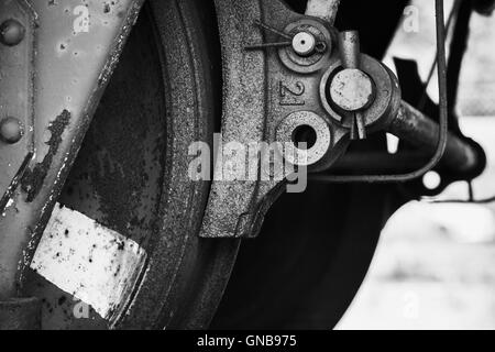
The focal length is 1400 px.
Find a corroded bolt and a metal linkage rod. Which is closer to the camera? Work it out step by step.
Corroded bolt: pixel (352, 89), depth ≈ 172.4 cm
Metal linkage rod: pixel (429, 139), depth ≈ 205.2 cm
Depths: 172.4 < 205.2
Closer: corroded bolt
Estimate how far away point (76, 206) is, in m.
1.816
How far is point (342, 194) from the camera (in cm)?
233.7
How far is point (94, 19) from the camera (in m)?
1.711
